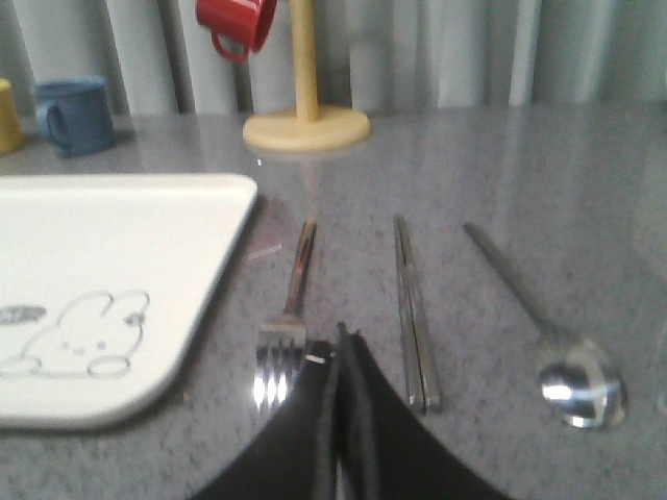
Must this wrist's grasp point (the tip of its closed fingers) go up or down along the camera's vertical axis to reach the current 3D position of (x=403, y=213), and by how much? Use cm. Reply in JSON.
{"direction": "up", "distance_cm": 5.1}

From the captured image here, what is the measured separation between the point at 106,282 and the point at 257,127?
0.316 meters

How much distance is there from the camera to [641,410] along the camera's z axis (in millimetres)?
215

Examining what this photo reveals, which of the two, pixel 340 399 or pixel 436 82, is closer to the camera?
pixel 340 399

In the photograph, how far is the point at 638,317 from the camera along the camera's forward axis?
0.272 metres

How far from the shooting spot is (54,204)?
436 millimetres

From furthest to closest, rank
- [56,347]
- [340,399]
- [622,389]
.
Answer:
[56,347] → [622,389] → [340,399]

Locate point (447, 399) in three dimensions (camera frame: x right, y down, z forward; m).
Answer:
(0.051, 0.071, 0.226)

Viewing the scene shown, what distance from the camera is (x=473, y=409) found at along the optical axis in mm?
220

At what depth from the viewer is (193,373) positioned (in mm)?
248

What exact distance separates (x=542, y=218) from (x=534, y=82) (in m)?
0.366

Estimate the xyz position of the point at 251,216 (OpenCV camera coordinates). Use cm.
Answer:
(-6.2, -1.7, 40.6)

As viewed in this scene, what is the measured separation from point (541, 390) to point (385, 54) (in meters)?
0.529

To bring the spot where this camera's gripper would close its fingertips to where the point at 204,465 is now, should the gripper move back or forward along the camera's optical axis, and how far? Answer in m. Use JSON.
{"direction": "forward", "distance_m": 0.085}

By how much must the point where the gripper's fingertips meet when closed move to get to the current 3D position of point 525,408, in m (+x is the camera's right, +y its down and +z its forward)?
(0.080, 0.041, 0.103)

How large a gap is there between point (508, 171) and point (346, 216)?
0.169 meters

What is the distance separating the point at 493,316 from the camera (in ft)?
0.911

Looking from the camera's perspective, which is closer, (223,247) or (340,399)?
(340,399)

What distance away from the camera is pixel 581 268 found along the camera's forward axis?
0.316m

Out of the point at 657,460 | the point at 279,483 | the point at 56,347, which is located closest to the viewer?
the point at 279,483

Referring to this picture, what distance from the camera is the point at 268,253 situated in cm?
35.0

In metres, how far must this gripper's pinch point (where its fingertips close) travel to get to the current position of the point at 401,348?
0.147

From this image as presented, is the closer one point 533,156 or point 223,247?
point 223,247

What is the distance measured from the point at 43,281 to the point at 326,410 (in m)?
0.303

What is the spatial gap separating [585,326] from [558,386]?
0.054 meters

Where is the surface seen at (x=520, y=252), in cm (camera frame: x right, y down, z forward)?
(12.4, 1.0, 33.6)

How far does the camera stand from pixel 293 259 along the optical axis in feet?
1.118
